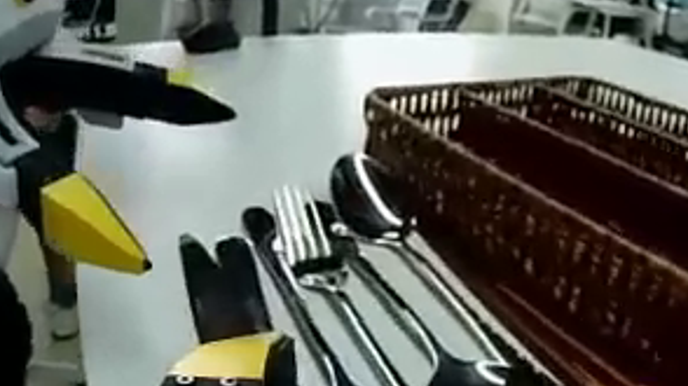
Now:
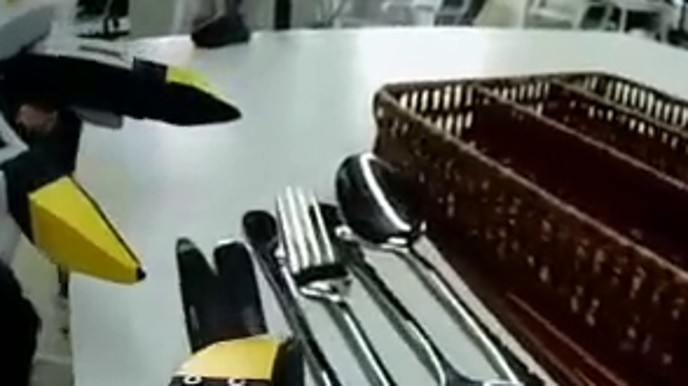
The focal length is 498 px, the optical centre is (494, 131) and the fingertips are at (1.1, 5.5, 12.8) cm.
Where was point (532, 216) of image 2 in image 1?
[516, 211]
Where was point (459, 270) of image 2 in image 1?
[449, 262]
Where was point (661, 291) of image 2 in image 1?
[636, 277]
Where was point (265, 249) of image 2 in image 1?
[264, 243]
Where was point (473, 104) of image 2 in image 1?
[460, 106]
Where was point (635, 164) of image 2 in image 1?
[615, 163]
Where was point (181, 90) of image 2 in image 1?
[180, 91]
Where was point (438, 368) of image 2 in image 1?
[432, 351]
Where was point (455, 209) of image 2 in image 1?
[443, 205]
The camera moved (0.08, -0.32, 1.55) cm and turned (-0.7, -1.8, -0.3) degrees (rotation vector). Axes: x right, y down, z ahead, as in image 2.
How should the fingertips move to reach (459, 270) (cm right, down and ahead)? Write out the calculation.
Match in image 1: (449, 262)
Lens distortion: small
Without the rotation = (449, 262) rotated by (0.7, 1.8, 0.3) degrees = (464, 255)
Disparity in y = 255 - 270 = -15 px
Pixels from centre = 255 - 131 = 124 px
Depth = (focal length · move down - pixels from centre · move ahead) / disparity = (498 · (-0.32) - 124 · 1.55) / (-15) = (-159.36 - 192.2) / (-15) = -351.56 / (-15) = 23.4 cm
Right of the camera ≈ -1.7 cm
Down from the camera ≈ 6.8 cm
Offset = (right, down, depth) - fingertips = (-1.7, 6.8, 23.4) - (1.1, 5.5, 12.8) = (-2.8, 1.3, 10.6) cm
Between the fingers? no
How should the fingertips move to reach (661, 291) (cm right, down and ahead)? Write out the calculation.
Match in image 1: (636, 277)
Lens distortion: too large to triangulate
Estimated depth ≈ 16.4 cm
Right of the camera ≈ 5.9 cm
Down from the camera ≈ 5.7 cm
Offset = (right, down, depth) - fingertips = (5.9, 5.7, 16.4) - (1.1, 5.5, 12.8) = (4.8, 0.2, 3.6) cm
Between the fingers? no
